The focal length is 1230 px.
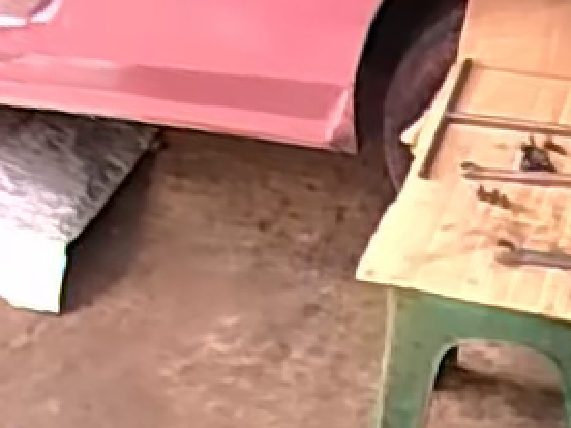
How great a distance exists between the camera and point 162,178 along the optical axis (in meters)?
1.98

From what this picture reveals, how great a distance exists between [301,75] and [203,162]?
52.8cm

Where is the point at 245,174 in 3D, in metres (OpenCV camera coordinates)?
(-0.063, -0.062, 1.970)

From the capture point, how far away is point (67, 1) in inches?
62.28

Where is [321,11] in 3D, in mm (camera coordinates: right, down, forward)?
(42, -229, 1407)

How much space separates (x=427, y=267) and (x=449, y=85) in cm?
25.5

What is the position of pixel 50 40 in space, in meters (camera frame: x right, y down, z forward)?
(-0.301, -0.223, 1.633)

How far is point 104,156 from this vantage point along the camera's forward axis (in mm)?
1987

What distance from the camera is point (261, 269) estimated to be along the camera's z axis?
5.954 feet

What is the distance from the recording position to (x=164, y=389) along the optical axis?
1674mm

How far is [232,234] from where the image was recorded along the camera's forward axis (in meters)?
1.87

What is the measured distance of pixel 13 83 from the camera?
176.3 centimetres

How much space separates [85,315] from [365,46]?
2.055 feet

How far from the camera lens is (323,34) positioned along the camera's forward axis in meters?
1.43

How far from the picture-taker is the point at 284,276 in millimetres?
1799
